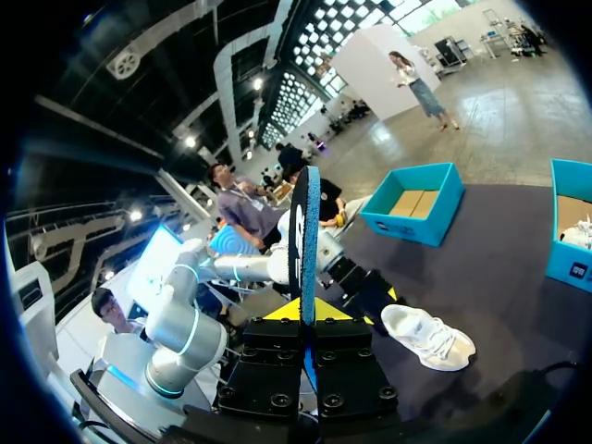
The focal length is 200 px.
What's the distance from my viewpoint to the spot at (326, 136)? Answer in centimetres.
710.3 cm

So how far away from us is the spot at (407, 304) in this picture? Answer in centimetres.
51.7 cm

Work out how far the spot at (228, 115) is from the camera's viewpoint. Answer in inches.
212.6 in

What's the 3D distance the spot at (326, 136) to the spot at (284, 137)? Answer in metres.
1.639 m

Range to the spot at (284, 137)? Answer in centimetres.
698.9 cm

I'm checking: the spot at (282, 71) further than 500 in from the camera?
No

